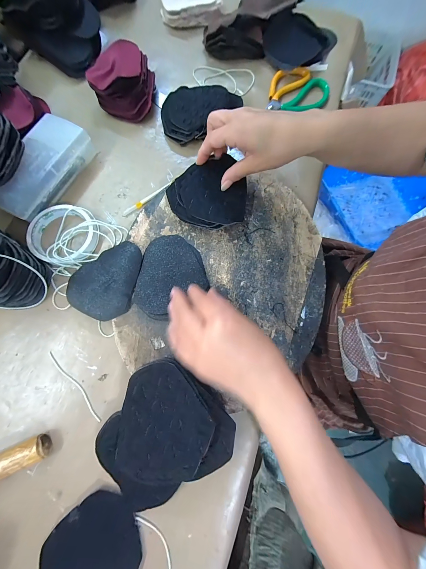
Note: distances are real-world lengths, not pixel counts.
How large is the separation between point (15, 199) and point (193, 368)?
31.7 cm

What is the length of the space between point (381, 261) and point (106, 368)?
0.362 meters

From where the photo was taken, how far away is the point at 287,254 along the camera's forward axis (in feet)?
1.007

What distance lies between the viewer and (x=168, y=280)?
0.289m

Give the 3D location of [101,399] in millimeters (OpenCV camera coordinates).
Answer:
(-141, 145, 268)

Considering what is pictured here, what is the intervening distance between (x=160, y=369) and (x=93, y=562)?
8.23 inches

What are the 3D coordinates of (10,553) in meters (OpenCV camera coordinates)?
(-0.215, 0.285, 0.225)

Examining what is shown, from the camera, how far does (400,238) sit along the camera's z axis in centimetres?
24.8

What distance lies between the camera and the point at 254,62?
1.337 ft

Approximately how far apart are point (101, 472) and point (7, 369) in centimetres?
17.3

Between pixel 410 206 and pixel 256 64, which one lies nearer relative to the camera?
pixel 256 64

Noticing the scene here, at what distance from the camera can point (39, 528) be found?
23.2 centimetres

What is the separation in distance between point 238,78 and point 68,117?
0.315 metres

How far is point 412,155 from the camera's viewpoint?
10.91 inches

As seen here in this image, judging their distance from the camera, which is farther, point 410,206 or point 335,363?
point 410,206

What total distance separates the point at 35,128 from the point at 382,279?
49.7 centimetres

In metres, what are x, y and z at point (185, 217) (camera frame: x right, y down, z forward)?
(-0.039, -0.094, 0.300)

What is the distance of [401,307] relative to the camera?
20.9 centimetres

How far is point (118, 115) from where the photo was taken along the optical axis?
0.357m

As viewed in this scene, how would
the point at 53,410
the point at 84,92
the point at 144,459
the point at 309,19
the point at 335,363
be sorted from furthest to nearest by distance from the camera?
the point at 309,19, the point at 84,92, the point at 335,363, the point at 53,410, the point at 144,459

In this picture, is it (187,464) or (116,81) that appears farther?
(116,81)

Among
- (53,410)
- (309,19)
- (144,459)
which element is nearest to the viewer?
(144,459)

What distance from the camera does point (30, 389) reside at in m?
0.266
